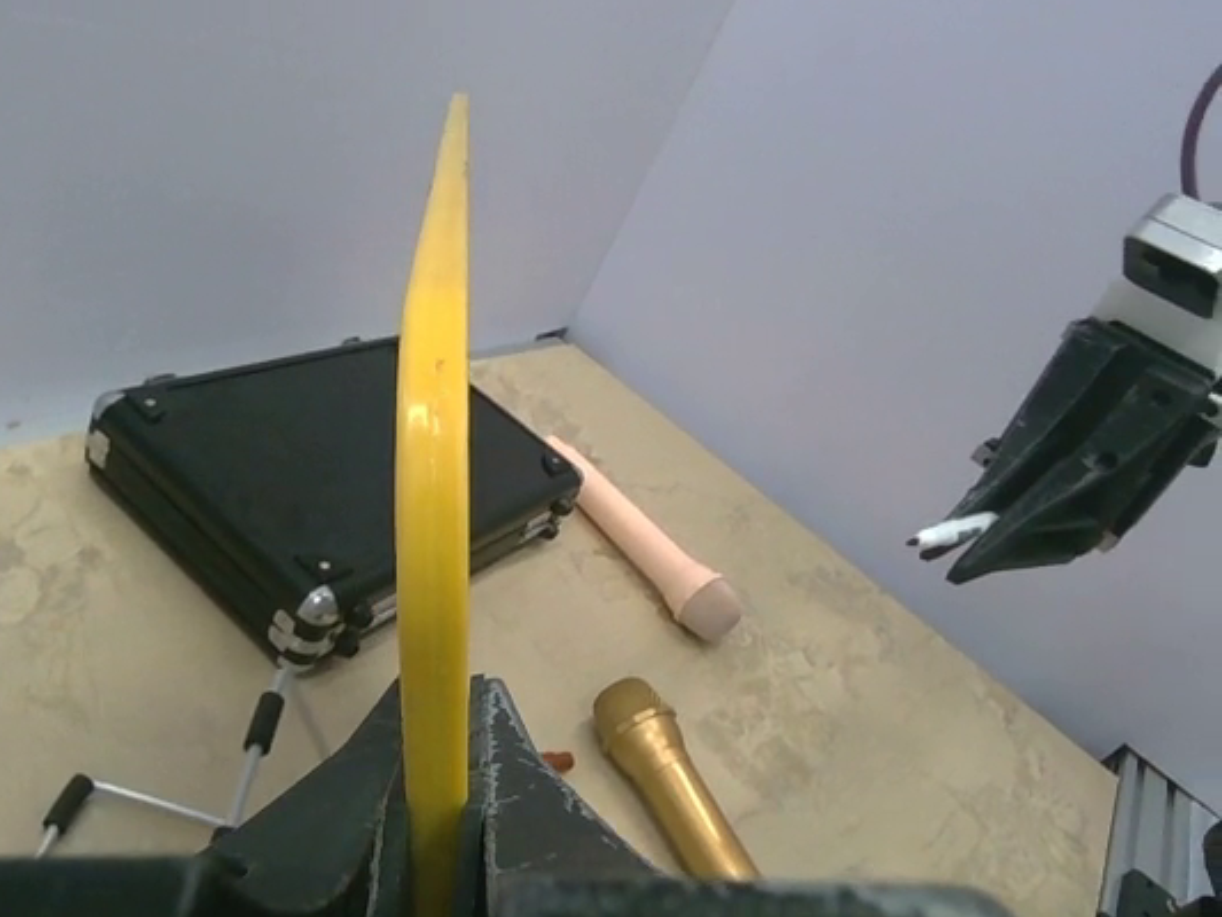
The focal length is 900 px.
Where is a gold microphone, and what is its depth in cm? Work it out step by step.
Location: (638, 730)
Edges: (644, 802), (699, 773)
Size in the image = √((699 − 644)² + (802 − 773)²) = 62 px
True size ≈ 3.7 cm
Depth = focal length × true size / size in the image = 900 × 3.7 / 62 = 53.7 cm
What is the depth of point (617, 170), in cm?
92.9
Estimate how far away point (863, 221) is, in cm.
86.5
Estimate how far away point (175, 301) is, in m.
0.614
